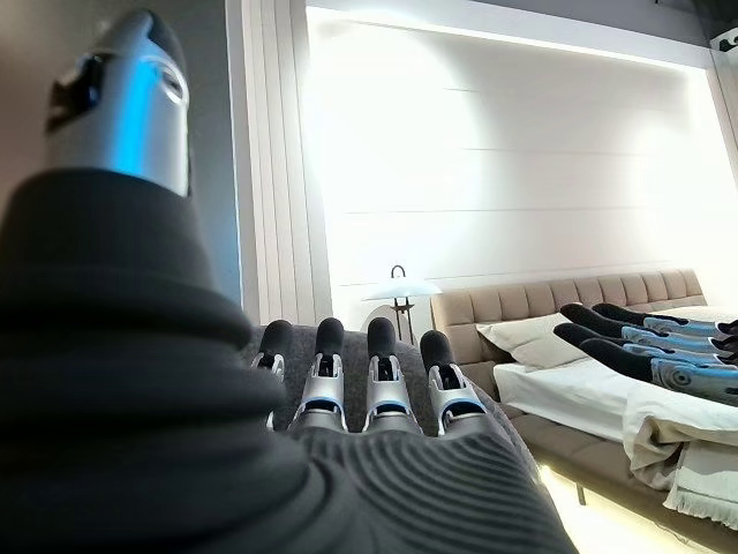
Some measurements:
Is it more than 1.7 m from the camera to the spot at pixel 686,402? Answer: no
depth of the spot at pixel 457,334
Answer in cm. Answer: Maybe 201.0 cm.
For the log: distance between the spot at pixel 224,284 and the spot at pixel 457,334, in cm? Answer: About 148.7 cm.
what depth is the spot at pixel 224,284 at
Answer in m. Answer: Approximately 0.925 m.
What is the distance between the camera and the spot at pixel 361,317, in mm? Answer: About 1896 mm.
